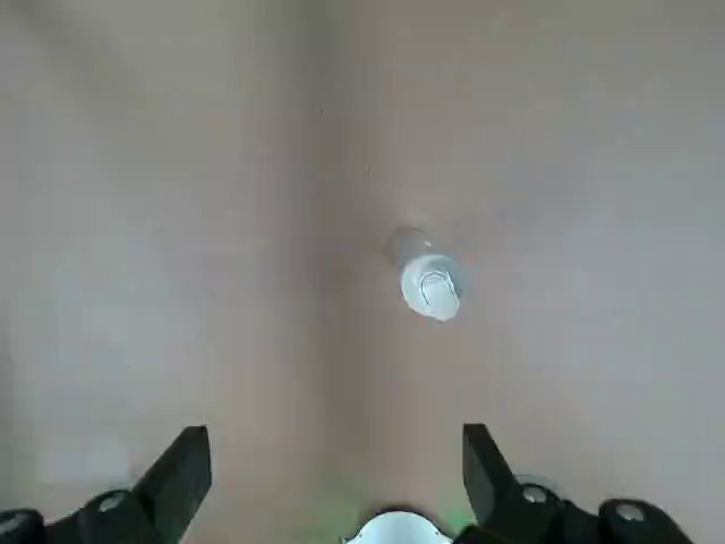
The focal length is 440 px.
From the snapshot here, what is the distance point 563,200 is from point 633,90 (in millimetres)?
164

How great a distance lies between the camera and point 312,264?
0.64m

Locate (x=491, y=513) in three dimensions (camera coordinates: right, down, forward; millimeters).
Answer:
(31, 59, 107)

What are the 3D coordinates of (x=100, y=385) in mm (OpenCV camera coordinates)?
(-422, 179, 697)

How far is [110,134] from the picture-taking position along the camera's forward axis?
614mm

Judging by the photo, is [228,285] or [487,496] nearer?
[487,496]

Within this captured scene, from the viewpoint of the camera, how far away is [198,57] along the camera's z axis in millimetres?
588

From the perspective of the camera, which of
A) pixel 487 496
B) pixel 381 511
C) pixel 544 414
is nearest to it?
pixel 487 496

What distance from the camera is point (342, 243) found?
0.63 metres

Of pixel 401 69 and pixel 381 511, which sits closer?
pixel 401 69

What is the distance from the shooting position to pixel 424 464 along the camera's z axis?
0.70m

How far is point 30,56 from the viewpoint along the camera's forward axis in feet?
1.96

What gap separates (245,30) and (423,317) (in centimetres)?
46.6

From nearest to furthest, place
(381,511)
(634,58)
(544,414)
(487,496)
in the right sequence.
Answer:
1. (487,496)
2. (634,58)
3. (544,414)
4. (381,511)

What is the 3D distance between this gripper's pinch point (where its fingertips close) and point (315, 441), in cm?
59.1

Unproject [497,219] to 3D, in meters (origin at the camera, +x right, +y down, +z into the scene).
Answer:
(0.189, -0.077, 0.618)

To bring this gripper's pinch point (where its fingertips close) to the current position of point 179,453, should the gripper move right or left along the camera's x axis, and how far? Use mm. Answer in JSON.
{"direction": "left", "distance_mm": 46}

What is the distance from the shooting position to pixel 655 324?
2.101ft

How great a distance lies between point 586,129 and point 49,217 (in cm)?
77.4

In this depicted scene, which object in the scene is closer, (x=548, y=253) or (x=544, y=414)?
(x=548, y=253)

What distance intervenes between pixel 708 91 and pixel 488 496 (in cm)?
69.2

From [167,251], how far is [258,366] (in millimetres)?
221

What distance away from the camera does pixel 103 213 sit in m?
0.64

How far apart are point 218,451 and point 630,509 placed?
730 mm

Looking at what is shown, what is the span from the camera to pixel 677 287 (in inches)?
24.71

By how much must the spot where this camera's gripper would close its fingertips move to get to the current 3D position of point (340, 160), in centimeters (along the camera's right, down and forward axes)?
(-2.4, -21.2, 45.4)

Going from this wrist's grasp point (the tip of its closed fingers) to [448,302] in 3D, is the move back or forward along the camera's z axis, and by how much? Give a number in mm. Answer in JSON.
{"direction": "forward", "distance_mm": 228}
